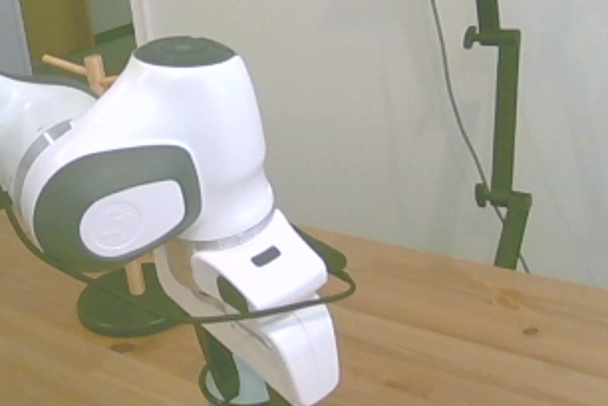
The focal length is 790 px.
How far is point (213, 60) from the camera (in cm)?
50.6
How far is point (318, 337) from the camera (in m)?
0.531
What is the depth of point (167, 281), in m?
0.673
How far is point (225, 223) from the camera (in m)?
0.538
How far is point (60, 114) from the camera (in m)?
0.538
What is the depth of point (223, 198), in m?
0.531
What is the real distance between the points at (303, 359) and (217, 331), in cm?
10.9
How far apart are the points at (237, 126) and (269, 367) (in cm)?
18.1
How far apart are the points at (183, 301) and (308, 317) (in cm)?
15.5
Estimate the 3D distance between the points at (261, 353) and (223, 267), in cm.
7.8
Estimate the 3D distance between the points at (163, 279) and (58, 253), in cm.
20.9
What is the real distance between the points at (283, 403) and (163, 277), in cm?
15.0
